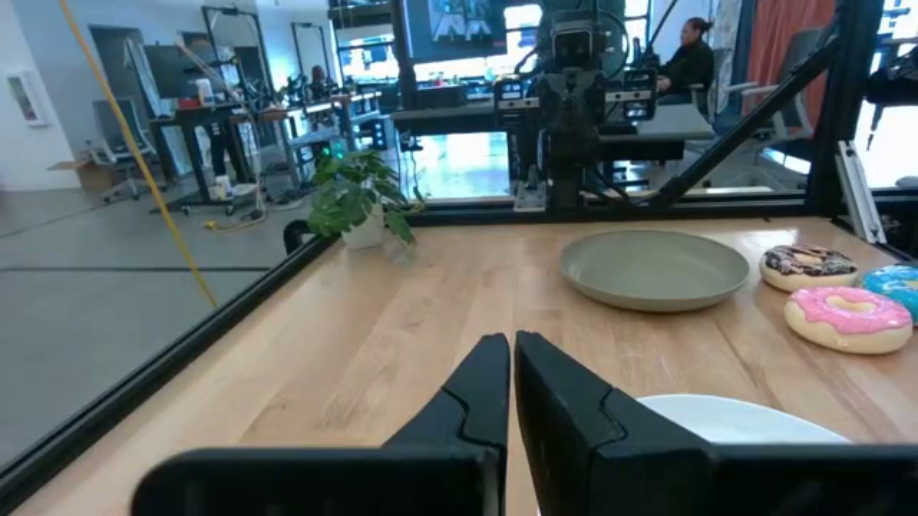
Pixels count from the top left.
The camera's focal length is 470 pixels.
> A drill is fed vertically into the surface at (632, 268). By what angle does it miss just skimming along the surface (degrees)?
84 deg.
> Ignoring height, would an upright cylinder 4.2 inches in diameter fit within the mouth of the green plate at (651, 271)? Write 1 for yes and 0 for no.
1
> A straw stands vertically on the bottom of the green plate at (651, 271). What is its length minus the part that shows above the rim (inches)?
0.9 inches.
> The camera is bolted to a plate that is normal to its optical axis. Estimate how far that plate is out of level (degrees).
68 deg.
